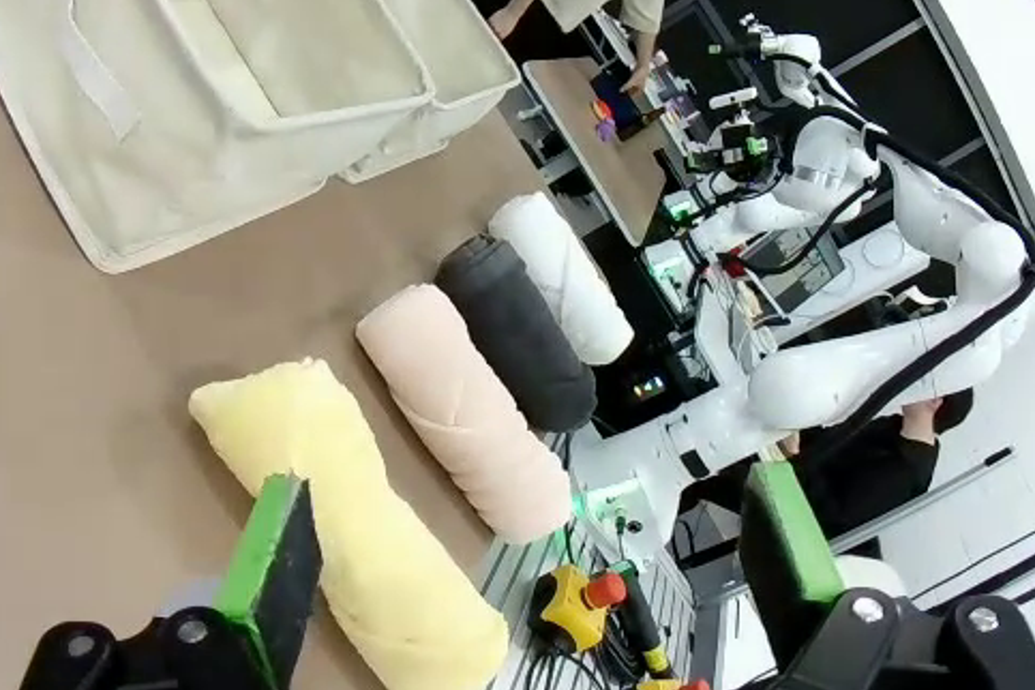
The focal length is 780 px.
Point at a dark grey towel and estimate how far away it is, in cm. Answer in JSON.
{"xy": [513, 331], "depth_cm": 71.3}
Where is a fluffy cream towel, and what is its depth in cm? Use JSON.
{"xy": [423, 626], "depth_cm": 39.5}
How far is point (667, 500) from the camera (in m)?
1.073
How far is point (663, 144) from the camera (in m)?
3.178
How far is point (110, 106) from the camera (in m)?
0.361
